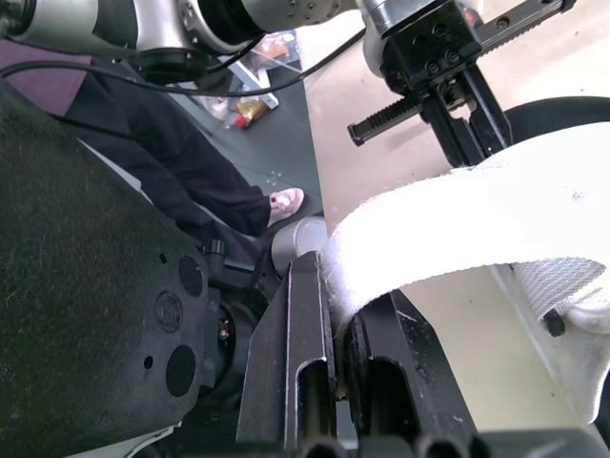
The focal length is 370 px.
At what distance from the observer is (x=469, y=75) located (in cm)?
17.8

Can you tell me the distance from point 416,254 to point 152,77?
0.965 feet

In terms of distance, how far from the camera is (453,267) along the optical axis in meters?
0.067

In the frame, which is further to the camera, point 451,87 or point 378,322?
point 451,87

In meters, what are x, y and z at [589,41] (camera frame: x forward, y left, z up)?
(0.223, -0.172, 0.115)

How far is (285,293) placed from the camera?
73 mm

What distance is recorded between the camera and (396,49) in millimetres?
182

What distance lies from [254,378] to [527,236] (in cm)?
5.2

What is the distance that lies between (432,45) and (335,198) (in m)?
0.139

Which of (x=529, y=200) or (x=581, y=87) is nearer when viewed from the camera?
(x=529, y=200)

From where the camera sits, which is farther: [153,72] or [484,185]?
[153,72]

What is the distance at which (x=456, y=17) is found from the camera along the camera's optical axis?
0.560ft

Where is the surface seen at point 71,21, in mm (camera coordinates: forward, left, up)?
(241, 155, 137)

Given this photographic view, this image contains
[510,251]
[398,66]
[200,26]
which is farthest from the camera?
[200,26]

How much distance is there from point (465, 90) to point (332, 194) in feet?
0.443

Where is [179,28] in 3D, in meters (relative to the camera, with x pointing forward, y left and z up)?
(0.269, 0.093, 0.148)

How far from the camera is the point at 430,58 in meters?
0.177

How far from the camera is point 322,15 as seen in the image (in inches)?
10.26

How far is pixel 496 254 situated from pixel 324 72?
1.116 feet

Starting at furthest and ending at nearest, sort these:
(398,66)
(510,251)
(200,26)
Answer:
(200,26) > (398,66) > (510,251)

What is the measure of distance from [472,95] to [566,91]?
8.5cm

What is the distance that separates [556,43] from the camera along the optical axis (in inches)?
9.21

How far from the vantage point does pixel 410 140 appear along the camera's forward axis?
27.4 centimetres
